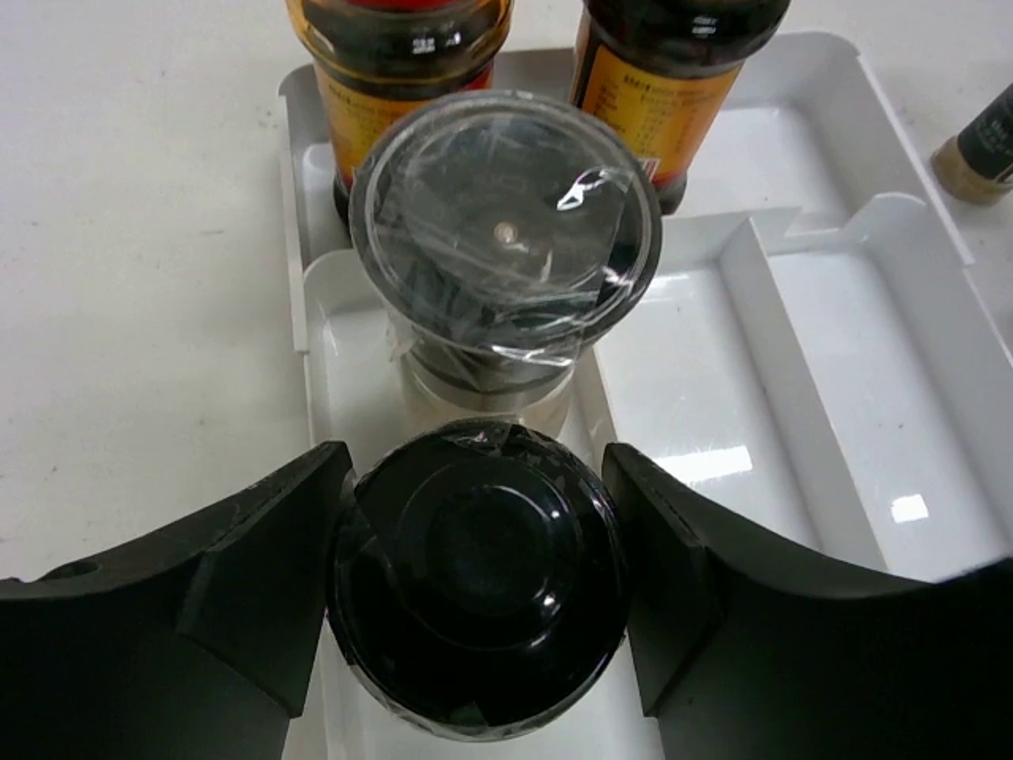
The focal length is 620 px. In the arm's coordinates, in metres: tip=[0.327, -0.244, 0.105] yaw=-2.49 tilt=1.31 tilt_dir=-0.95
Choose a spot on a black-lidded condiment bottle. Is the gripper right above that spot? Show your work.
Black-lidded condiment bottle: pixel (659, 62)
Spot straight below the gripper: (475, 457)
Offset right in the image ≈ 0.053 m
Offset up in the image ≈ 0.124 m
Image right, in the arm's axes = (cos(yaw), sin(yaw)) = (cos(-2.49), sin(-2.49)) = (-0.795, -0.606)
Image up, in the arm's axes = (-sin(yaw), cos(yaw)) = (0.606, -0.795)
Move = offset right × image right + offset up × image up = 0.053 × (-0.795, -0.606) + 0.124 × (0.606, -0.795) = (0.033, -0.131) m
Target = tip + move = (0.327, -0.244) + (0.033, -0.131) = (0.360, -0.375) m
Distance to move = √(0.033² + (-0.131)²) = 0.135 m
Lined up (within 0.02 m)? 0.135 ≥ 0.02, so no
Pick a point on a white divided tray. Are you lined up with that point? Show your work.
White divided tray: pixel (839, 277)
Spot straight below the gripper: (475, 457)
Offset right in the image ≈ 0.174 m
Offset up in the image ≈ 0.120 m
Image right, in the arm's axes = (cos(yaw), sin(yaw)) = (cos(-2.49), sin(-2.49)) = (-0.795, -0.606)
Image up, in the arm's axes = (-sin(yaw), cos(yaw)) = (0.606, -0.795)
Move = offset right × image right + offset up × image up = 0.174 × (-0.795, -0.606) + 0.120 × (0.606, -0.795) = (-0.066, -0.201) m
Target = tip + move = (0.327, -0.244) + (-0.066, -0.201) = (0.261, -0.445) m
Distance to move = √((-0.066)² + (-0.201)²) = 0.212 m
Lined up (within 0.02 m)? 0.212 ≥ 0.02, so no
